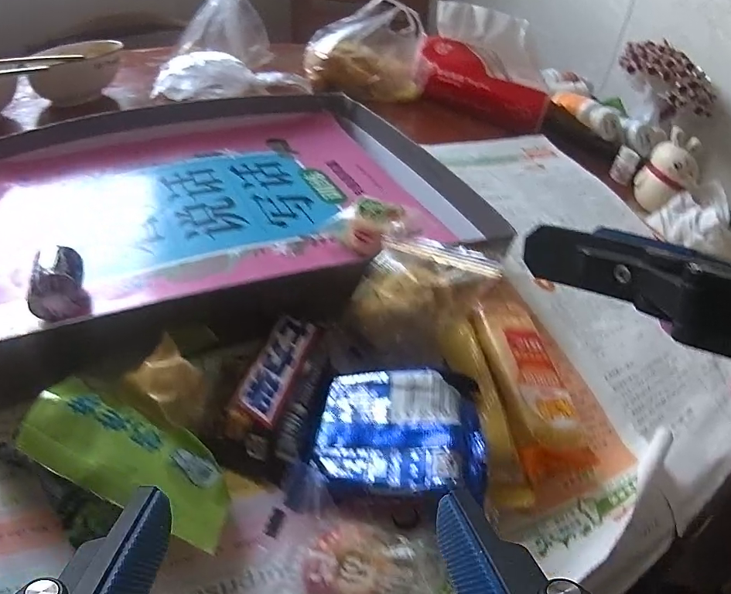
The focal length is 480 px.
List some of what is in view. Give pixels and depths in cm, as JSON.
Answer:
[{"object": "green packet", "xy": [116, 441], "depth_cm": 13.6}, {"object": "small wrapped cake", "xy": [366, 221], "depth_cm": 25.6}, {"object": "purple candy", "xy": [57, 290], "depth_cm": 18.0}, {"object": "small round sweet", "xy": [352, 568], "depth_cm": 12.2}, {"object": "dark tray", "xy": [131, 336], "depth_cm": 17.5}, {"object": "orange-yellow bun pack", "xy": [531, 397], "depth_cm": 19.5}]

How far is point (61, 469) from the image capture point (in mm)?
123

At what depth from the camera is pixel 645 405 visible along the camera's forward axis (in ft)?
0.82

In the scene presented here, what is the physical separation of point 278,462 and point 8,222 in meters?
0.23

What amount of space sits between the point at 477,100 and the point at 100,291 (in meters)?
0.51

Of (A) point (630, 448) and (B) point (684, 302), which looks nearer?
(B) point (684, 302)

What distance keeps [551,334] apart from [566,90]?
55.9 centimetres

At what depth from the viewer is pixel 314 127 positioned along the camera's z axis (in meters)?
0.39

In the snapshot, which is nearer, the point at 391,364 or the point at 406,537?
the point at 406,537

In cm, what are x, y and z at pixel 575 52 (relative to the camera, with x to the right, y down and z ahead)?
(47.7, -55.8, 89.5)

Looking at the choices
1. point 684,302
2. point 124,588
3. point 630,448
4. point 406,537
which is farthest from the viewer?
point 630,448

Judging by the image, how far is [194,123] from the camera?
0.35m

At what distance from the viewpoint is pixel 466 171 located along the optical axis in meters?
0.43

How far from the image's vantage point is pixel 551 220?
40.1cm

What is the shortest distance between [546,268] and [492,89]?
1.574 feet

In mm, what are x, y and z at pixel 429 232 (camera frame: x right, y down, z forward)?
(41, -42, 303)

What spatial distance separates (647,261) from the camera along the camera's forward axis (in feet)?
0.43

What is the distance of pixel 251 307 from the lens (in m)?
0.20
